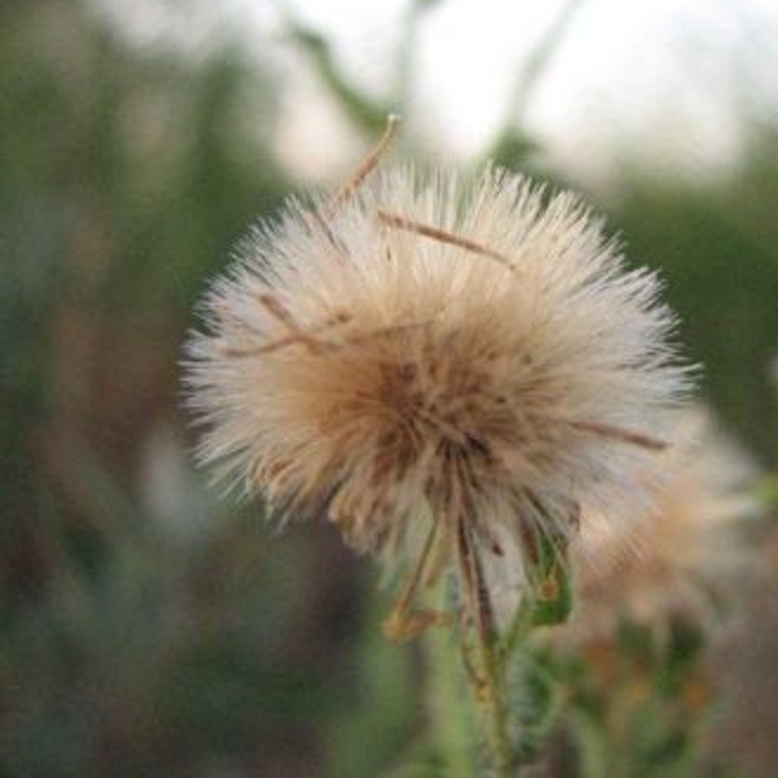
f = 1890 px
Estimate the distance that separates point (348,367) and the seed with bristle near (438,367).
4 mm
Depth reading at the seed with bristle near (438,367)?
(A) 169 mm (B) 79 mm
(B)
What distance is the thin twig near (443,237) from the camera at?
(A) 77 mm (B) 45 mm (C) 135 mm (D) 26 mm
(A)
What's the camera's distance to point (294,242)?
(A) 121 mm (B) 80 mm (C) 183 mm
(B)
